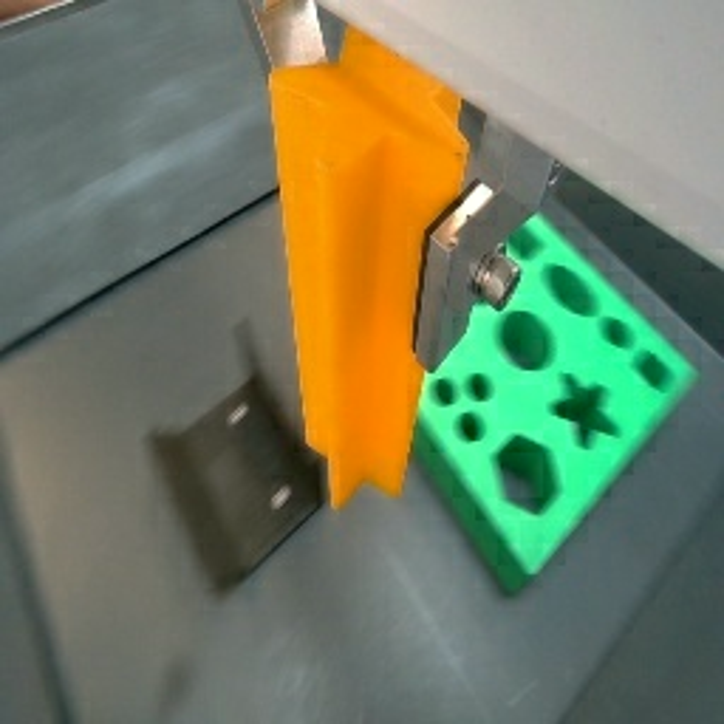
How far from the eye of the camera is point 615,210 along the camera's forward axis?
50.5 cm

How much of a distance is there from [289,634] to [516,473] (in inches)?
8.73

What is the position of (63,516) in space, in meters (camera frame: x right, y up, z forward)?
(-0.251, -0.100, 0.377)

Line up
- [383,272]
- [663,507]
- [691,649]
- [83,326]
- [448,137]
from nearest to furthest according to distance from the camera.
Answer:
[448,137] < [383,272] < [691,649] < [663,507] < [83,326]

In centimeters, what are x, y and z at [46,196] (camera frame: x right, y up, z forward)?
(-31.7, 12.8, 45.1)

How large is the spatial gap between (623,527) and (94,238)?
563 millimetres

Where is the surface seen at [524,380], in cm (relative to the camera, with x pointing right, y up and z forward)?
(15.0, -1.2, 38.8)

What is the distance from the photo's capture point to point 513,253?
46.9cm

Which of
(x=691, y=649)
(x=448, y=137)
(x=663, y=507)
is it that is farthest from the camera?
(x=663, y=507)

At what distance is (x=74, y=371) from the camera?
1.440ft

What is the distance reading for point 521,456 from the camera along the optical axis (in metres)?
0.383

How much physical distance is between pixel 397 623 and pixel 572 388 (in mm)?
217

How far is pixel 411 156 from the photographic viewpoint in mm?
113

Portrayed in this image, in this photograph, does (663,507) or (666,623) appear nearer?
(666,623)

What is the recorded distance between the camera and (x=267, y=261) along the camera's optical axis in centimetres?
50.7

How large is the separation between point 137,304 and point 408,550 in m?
0.343

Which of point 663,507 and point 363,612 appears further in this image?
point 663,507

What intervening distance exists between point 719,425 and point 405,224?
466 mm

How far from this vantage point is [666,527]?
38.5 centimetres

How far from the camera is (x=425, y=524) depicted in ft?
1.254

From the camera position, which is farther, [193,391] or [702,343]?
[702,343]

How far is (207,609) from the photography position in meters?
0.350

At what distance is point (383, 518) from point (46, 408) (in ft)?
1.085
